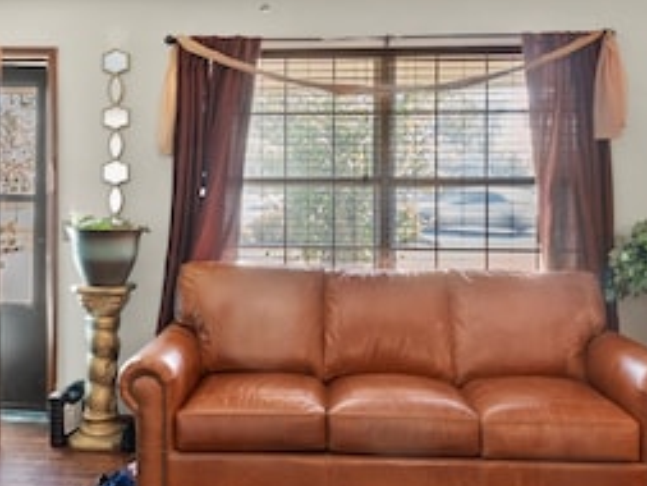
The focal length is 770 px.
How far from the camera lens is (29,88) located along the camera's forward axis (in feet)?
15.4

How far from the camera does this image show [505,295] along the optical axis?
3911 millimetres

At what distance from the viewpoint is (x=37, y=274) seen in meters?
4.79

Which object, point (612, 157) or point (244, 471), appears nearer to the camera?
point (244, 471)

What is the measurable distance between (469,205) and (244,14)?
1.68 m

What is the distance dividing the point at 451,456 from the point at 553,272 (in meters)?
1.27

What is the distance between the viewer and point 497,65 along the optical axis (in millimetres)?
4318

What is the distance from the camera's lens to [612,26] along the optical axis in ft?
13.8

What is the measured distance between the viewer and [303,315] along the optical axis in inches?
152

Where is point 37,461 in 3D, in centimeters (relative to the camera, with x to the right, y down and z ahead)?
(-145, 108, 394)

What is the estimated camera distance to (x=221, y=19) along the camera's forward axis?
14.1 ft

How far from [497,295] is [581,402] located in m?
0.72

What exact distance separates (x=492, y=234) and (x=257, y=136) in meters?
1.44

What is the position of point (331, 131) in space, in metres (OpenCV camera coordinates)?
(0.04, -0.65, 4.38)

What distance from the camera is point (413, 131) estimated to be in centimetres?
435

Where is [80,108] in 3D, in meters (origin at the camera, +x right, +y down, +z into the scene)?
(-1.41, -0.78, 4.34)

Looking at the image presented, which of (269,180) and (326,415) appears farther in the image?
(269,180)

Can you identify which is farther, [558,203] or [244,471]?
[558,203]

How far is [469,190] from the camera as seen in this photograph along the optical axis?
4396mm

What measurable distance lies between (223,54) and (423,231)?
59.0 inches

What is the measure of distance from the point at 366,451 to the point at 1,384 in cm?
239
